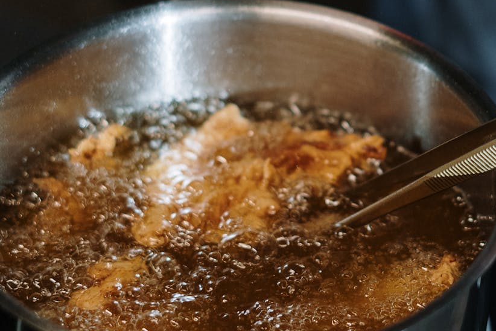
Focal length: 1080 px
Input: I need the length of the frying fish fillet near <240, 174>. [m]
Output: approximately 0.100 m
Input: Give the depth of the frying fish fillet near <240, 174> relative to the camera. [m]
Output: approximately 0.412 m
